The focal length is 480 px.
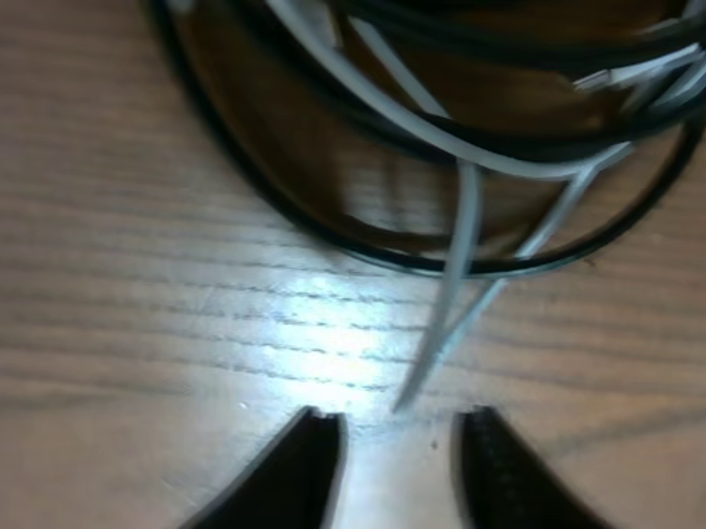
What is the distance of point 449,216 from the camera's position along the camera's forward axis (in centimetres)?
11.9

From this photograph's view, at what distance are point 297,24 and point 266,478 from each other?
8.5cm

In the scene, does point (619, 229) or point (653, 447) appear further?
point (653, 447)

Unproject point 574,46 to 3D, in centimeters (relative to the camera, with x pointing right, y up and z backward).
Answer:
(4.9, 4.8, -10.1)

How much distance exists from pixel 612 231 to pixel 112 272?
13.0cm

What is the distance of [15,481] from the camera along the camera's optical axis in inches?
6.20

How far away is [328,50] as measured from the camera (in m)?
0.101

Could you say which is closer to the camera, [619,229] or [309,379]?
[619,229]

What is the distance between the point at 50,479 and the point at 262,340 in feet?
0.281

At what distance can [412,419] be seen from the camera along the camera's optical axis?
14.6 centimetres

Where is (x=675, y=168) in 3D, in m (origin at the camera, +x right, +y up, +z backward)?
(0.081, 0.024, -0.112)

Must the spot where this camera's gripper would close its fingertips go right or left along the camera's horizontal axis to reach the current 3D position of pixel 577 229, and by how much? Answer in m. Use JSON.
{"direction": "right", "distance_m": 0.050}

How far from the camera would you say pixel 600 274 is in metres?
0.125

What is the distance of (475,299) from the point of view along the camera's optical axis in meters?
0.128

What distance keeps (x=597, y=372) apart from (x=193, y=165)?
0.416 ft

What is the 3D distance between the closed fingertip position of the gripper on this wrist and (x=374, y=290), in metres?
0.043

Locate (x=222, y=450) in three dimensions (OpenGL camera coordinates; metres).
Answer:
(-0.040, -0.058, -0.152)

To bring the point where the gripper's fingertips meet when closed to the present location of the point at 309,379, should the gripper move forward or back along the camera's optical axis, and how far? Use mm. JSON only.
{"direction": "forward", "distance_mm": 46}

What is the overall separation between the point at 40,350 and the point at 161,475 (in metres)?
0.053

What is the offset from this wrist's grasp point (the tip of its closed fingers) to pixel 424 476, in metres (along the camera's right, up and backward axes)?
(0.015, -0.036, -0.061)

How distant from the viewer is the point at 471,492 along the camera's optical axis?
8.2cm

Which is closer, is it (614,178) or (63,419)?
(614,178)

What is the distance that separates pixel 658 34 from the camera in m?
0.099

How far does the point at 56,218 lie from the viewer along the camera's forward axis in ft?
0.400

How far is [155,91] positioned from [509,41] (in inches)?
3.09
